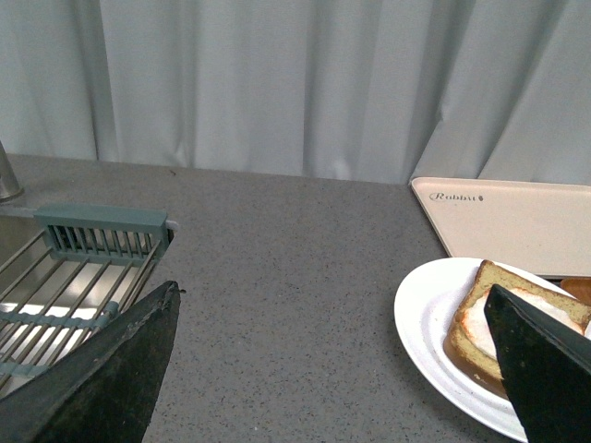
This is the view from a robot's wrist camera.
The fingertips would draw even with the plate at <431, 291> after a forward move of ten inches.
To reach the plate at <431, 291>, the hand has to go right.
